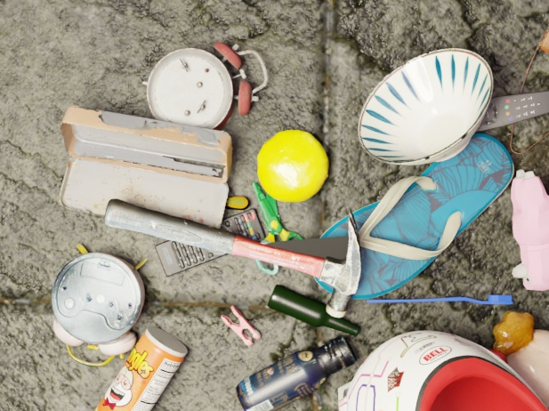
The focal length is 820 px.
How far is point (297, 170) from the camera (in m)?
1.030
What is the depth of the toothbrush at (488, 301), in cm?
105.5
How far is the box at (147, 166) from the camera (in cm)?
103.2
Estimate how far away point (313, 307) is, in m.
1.046
